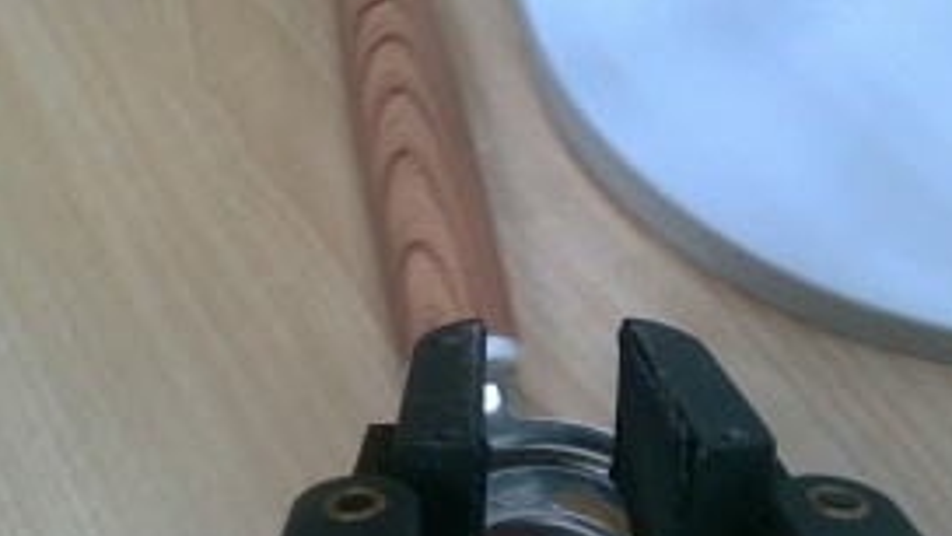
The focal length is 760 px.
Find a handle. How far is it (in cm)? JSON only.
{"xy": [425, 194], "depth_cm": 14.6}
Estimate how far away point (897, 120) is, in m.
0.14
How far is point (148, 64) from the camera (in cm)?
17.7
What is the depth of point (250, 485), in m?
0.14
